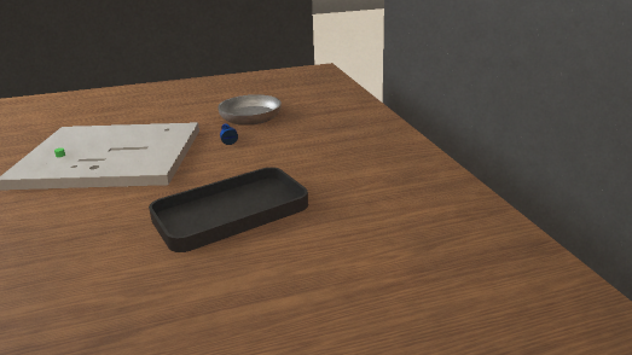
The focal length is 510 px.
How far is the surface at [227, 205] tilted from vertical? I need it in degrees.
90°.
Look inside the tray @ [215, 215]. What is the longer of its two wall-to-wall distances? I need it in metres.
0.139 m.
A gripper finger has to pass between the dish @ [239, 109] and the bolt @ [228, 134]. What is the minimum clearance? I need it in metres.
0.026 m.
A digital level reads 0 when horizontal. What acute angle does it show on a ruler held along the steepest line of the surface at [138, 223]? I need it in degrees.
0°.
